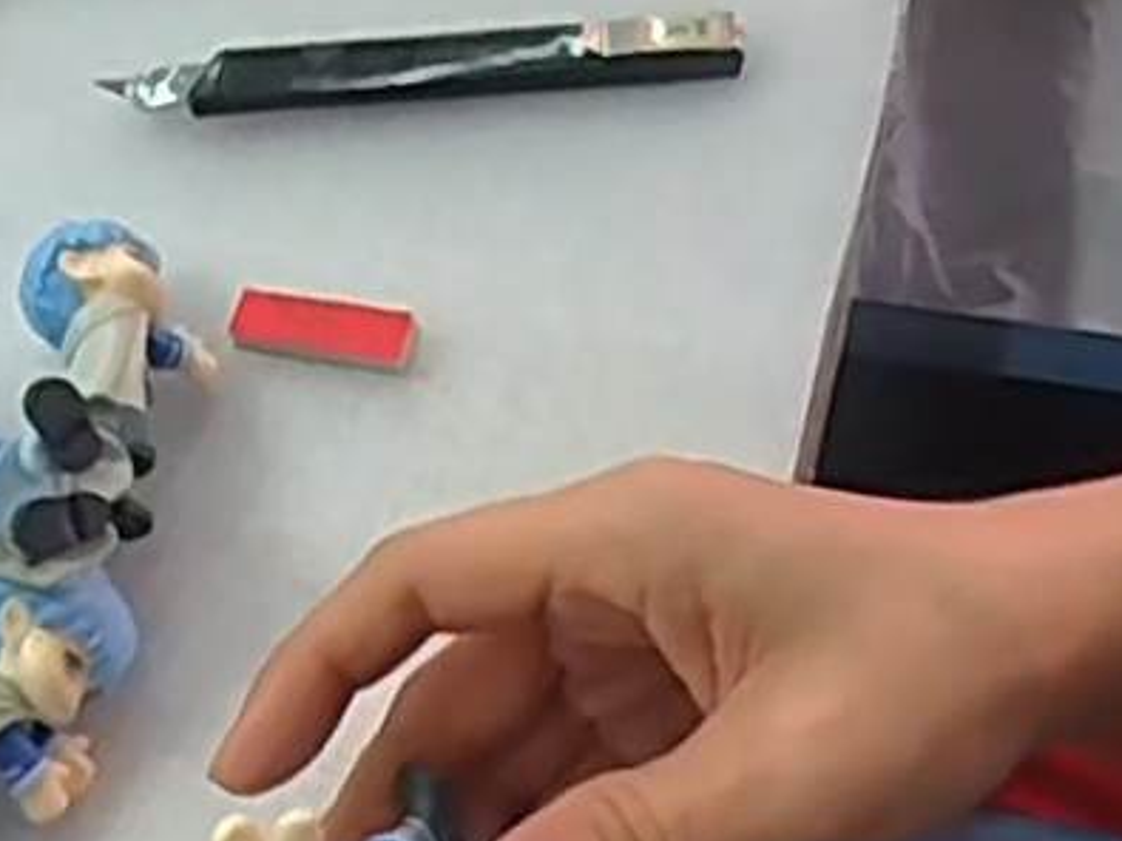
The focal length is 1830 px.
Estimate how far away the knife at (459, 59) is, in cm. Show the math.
Edge pixels: (106, 92), (743, 42)
True size parallel to the image plane ~ 14.2 cm
Size in pixels = sqrt((743 - 106)**2 + (92 - 42)**2) = 639 px
Distance from the camera = focal length * true size / size in pixels = 1830 * 14.2 / 639 = 40.7 cm
